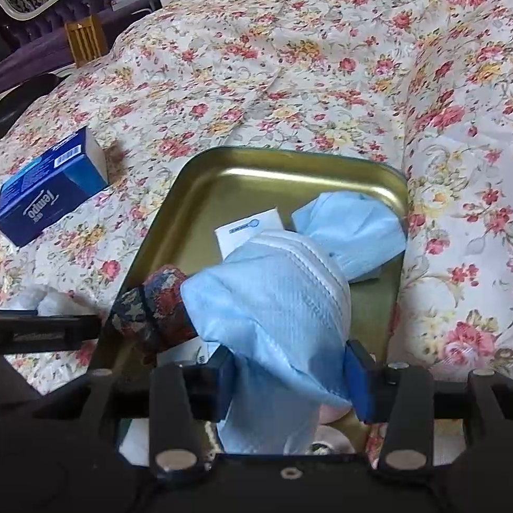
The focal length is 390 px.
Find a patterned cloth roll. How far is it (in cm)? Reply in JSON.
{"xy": [158, 306], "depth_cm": 25.6}
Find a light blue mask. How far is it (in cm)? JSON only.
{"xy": [352, 233], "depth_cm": 26.6}
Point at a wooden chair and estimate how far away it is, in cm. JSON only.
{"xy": [86, 40], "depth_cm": 105.8}
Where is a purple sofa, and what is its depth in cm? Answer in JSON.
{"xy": [21, 49], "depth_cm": 149.6}
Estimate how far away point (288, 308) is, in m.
0.13
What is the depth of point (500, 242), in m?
0.20
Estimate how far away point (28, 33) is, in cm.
160.4
